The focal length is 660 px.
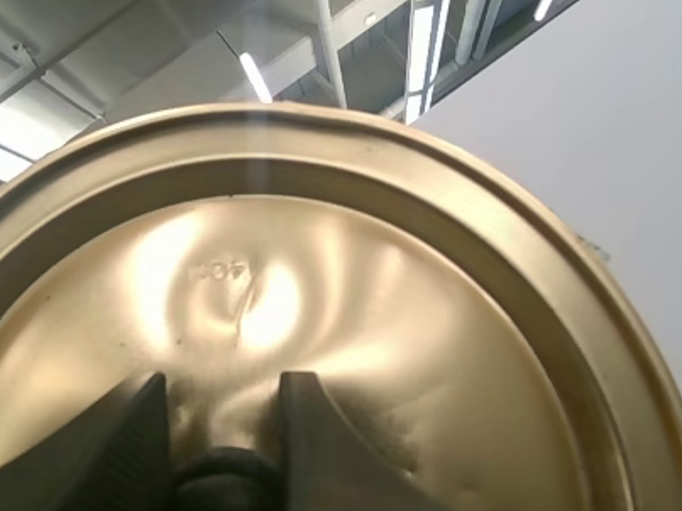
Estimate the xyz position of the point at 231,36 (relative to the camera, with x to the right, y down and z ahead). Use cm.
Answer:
(-41.0, -81.4, 239.7)

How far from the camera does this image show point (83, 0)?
1.67 metres

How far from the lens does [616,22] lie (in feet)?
1.39

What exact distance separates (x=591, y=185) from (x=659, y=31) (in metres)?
0.11

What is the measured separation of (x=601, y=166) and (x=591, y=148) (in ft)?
0.04

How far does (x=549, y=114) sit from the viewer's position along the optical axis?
425 millimetres

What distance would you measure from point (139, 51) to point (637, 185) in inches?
71.55

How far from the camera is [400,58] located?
348.9 centimetres

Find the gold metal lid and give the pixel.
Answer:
[249,273]

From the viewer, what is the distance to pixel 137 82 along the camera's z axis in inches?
81.55

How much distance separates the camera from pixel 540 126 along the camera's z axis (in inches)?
16.73

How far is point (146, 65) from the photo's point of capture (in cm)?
201.0

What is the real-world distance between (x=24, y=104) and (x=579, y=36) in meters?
1.80

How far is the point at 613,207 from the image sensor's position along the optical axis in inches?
16.28

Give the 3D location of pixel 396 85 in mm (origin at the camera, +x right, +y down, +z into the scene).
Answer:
(289, -898, 3476)
